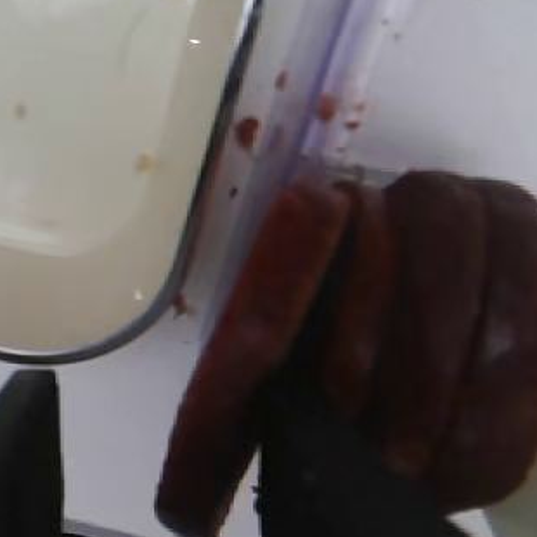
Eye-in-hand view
Prompt: I'd like the distance from the camera to the meat patty at column 215, row 437. In millimeters, please. Digits only.
Response: 118

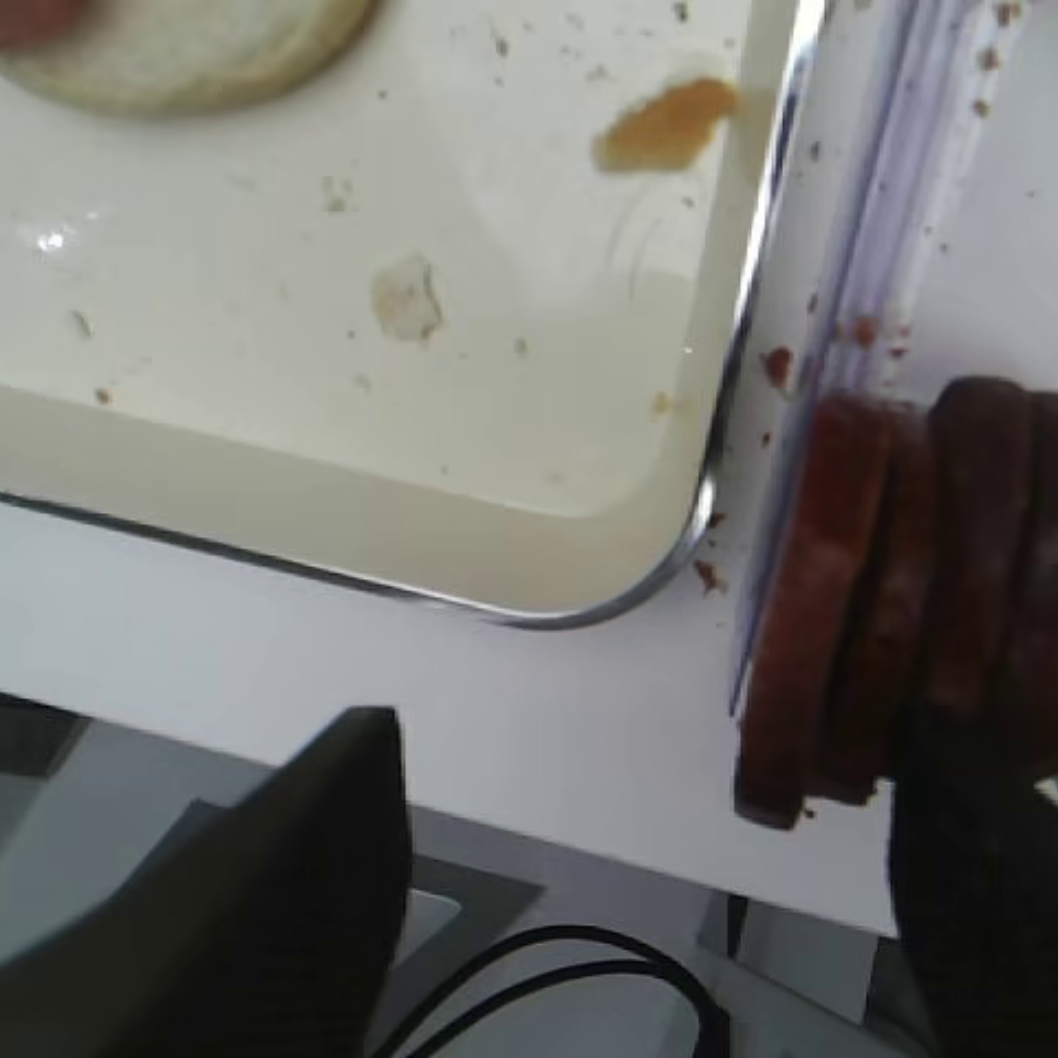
Prompt: I'd like the distance from the camera to the meat patty at column 849, row 441. In millimeters, please. Digits only.
Response: 130

